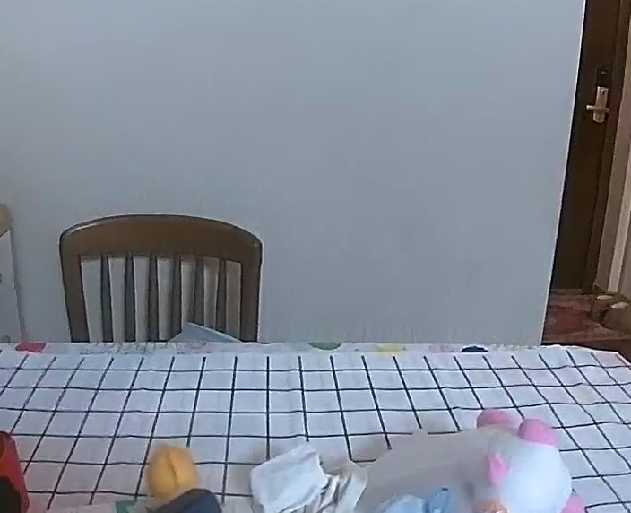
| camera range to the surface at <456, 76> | 4.7ft. |
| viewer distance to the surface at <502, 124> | 4.9ft. |
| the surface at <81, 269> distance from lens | 4.5ft. |
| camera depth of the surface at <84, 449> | 2.0ft. |
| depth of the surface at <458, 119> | 4.8ft. |
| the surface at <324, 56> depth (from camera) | 4.6ft. |
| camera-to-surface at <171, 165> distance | 4.7ft. |
